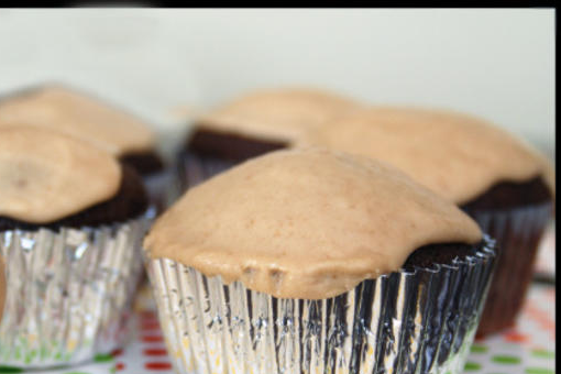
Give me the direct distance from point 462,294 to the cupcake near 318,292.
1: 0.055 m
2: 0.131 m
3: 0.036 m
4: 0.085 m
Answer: 3
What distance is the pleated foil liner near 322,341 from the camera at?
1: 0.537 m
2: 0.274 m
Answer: 2
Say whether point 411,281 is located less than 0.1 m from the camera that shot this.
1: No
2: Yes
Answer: 1
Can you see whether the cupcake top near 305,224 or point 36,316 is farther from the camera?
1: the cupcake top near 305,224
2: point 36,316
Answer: 2
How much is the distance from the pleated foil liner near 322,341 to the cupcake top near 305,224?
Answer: 0.023 m
